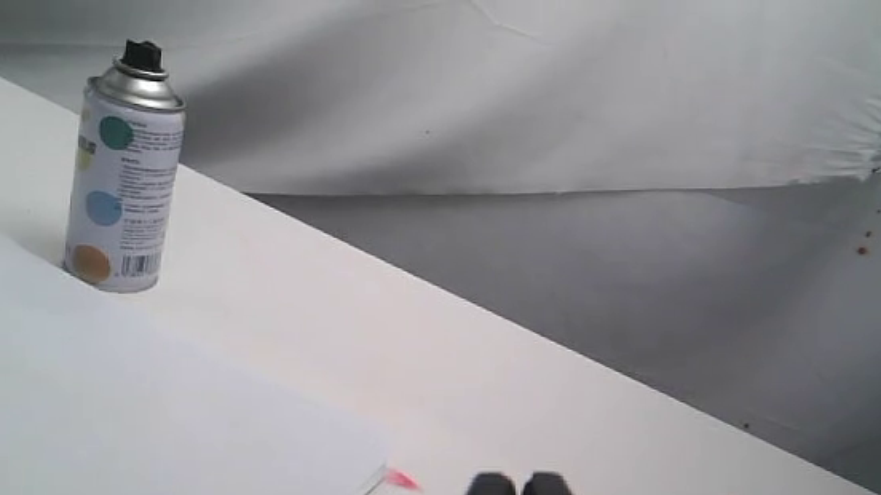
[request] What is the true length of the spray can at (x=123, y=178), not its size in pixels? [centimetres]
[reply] 16.3 centimetres, roughly.
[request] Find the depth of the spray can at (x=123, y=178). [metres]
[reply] It's roughly 0.491 metres from the lens.
